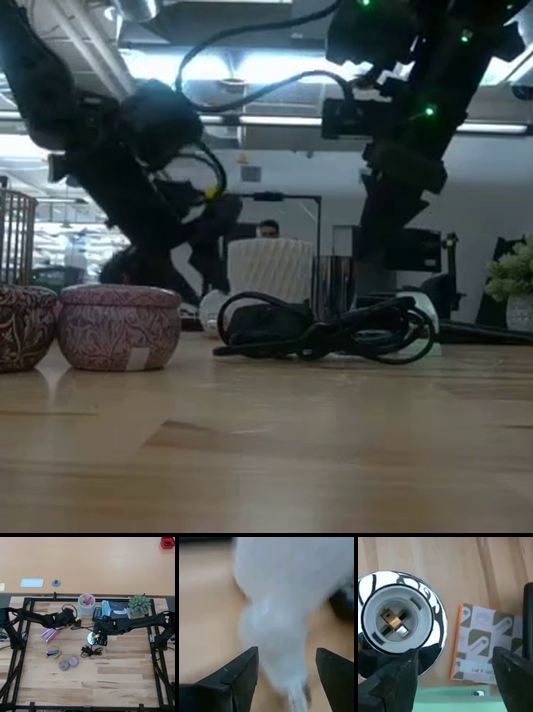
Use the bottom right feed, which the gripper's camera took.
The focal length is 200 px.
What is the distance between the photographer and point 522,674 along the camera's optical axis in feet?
0.254

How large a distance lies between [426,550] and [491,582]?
7.7 centimetres

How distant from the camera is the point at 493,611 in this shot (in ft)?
0.683

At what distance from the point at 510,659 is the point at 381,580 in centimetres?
11.8

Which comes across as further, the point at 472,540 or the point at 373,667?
the point at 472,540

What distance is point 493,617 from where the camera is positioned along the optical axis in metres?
0.208

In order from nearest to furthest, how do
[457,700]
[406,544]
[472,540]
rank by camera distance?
[457,700], [406,544], [472,540]

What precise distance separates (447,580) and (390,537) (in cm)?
6.8

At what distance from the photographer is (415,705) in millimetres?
142

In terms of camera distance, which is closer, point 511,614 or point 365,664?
point 365,664

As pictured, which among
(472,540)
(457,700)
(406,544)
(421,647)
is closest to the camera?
(457,700)

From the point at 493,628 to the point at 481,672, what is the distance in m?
0.046

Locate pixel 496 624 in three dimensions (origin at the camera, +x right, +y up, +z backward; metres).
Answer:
(0.052, 0.000, -0.208)

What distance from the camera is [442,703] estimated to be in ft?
0.474

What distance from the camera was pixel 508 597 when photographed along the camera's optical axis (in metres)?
0.221

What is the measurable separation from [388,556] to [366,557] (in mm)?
20

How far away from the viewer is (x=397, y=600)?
0.165 m

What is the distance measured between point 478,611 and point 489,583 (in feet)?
0.118

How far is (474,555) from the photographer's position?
213 mm

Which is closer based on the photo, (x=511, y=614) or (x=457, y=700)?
(x=457, y=700)

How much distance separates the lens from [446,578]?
0.657ft

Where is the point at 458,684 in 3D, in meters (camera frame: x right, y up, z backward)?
(0.012, -0.057, -0.191)

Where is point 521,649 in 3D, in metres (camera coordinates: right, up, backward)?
(0.080, -0.027, -0.214)
